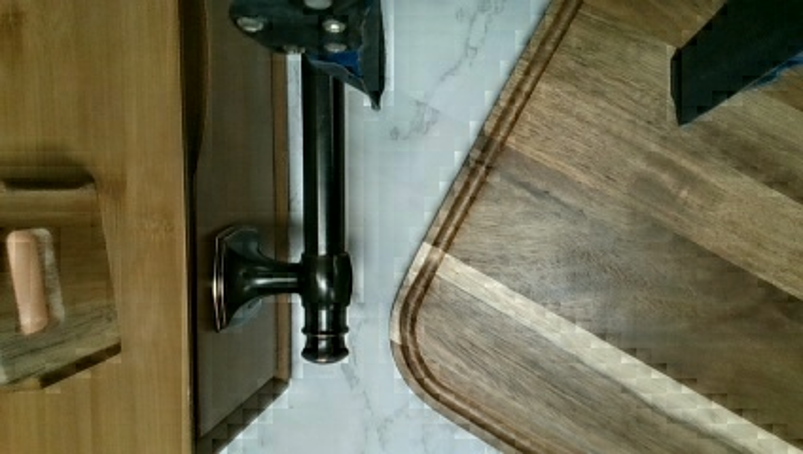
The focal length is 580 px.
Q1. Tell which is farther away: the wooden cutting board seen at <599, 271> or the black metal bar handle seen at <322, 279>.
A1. The wooden cutting board

